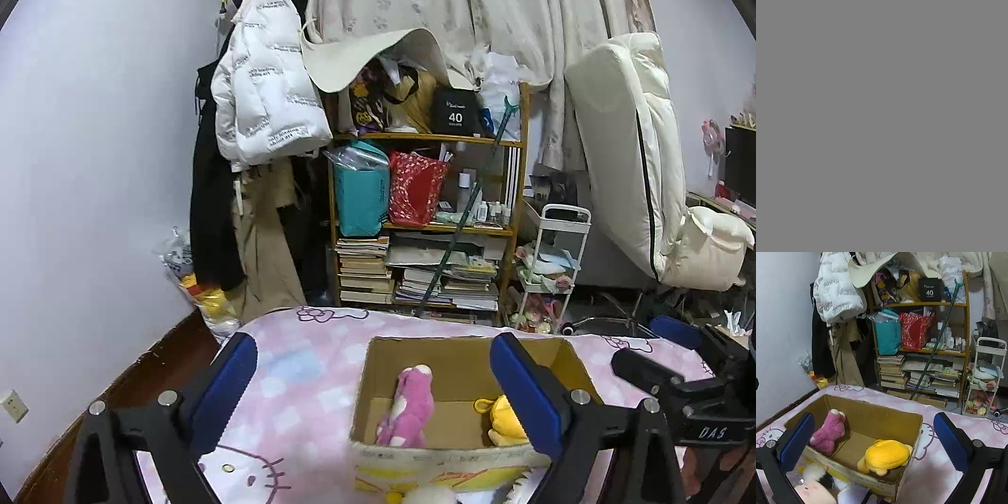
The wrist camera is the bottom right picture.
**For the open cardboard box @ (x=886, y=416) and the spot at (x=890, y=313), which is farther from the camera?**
My answer is the spot at (x=890, y=313).

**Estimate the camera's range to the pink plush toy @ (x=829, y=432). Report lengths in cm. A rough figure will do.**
I'd estimate 27 cm.

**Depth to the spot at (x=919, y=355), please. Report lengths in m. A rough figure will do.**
The spot at (x=919, y=355) sits about 1.00 m away.

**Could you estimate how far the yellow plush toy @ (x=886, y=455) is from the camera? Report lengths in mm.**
It's 231 mm away.

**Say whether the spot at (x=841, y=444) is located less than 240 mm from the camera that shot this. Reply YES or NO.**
NO

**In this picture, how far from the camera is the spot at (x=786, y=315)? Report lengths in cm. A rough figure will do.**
Around 91 cm.

